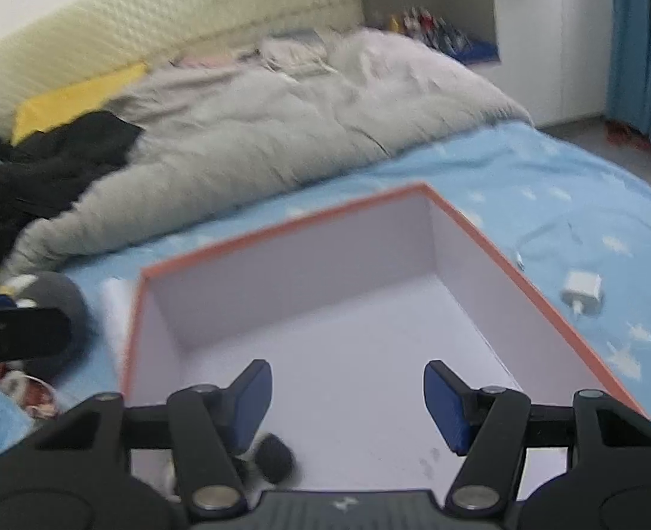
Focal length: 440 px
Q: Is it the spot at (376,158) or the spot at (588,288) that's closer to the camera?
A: spot at (588,288)
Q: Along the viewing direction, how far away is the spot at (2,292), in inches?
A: 17.5
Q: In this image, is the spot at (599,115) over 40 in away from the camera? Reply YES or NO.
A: YES
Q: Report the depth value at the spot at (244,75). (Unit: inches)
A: 40.9
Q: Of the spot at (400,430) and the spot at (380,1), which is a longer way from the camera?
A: spot at (380,1)
